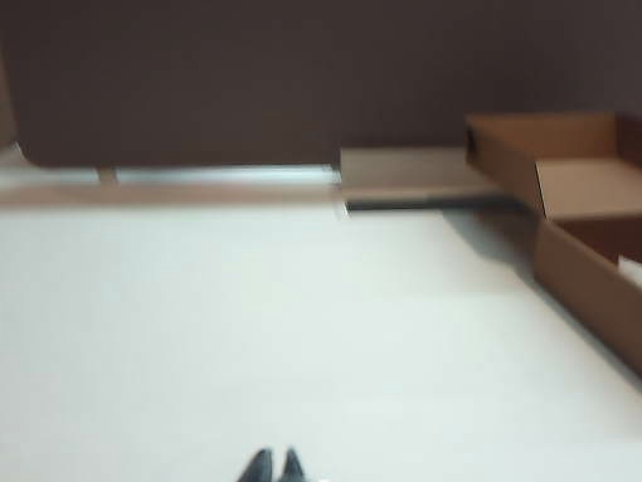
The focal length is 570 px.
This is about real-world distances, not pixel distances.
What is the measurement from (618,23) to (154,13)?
57.9cm

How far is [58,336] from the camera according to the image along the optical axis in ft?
1.47

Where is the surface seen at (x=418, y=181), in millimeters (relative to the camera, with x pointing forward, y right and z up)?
(774, 133, 81)

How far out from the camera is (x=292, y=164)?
790 millimetres

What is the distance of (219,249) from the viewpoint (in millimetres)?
594

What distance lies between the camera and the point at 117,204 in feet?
2.35

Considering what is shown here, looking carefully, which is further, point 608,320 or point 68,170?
point 68,170

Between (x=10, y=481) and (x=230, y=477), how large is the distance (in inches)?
4.71

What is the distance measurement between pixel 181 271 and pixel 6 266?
0.17m

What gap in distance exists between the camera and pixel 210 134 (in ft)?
2.51

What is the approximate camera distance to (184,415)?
0.36 meters

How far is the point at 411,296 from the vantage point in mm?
505

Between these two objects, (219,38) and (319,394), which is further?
(219,38)

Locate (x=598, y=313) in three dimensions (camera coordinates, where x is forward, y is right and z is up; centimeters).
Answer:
(44.2, 21.6, -5.7)

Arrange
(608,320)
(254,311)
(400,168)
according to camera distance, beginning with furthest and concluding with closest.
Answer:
(400,168) > (254,311) > (608,320)

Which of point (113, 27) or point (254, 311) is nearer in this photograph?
point (254, 311)

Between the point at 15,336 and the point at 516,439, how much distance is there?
0.37 m

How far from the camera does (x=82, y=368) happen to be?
410 mm

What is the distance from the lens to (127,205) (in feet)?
2.33

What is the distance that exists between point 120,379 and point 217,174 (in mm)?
472

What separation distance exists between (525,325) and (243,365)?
0.23 m

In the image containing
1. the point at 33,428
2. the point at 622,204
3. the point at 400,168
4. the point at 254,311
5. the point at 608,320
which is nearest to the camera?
the point at 33,428

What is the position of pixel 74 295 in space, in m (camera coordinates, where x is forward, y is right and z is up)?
(0.506, -0.215, -0.047)
